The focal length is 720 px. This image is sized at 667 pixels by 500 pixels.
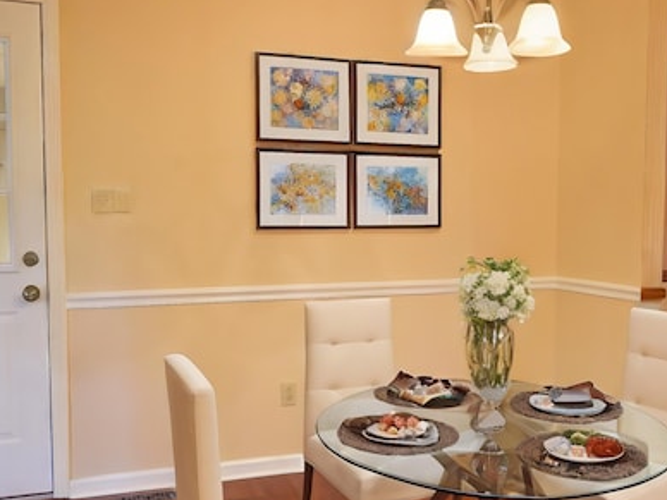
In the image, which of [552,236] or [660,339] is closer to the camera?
[660,339]

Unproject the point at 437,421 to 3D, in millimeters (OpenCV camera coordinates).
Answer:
(304, 502, 2073)

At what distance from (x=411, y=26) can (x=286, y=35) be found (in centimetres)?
65

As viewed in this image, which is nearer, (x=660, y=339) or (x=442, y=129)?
(x=660, y=339)

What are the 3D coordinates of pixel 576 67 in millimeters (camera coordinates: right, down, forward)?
(1269, -949, 3733)

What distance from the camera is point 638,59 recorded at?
330cm

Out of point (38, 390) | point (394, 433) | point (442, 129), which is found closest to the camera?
point (394, 433)

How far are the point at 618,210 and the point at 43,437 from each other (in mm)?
2847

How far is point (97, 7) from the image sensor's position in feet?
10.2

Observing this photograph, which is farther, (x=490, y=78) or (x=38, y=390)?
(x=490, y=78)

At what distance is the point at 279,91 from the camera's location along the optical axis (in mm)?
3358

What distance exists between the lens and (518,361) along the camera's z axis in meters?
3.88

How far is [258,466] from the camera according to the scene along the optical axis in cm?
343

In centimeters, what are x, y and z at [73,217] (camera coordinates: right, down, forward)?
(-113, -14, 311)

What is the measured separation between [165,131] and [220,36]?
0.50m

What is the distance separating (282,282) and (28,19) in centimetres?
158

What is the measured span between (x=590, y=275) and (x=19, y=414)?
2.79m

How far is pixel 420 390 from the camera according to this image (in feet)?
7.61

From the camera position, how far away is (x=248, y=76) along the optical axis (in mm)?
3334

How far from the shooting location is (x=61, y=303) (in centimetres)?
310

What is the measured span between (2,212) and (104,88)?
2.23ft

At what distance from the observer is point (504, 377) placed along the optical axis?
2083mm

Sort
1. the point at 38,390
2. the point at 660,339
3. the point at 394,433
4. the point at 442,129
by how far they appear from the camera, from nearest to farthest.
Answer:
the point at 394,433 → the point at 660,339 → the point at 38,390 → the point at 442,129
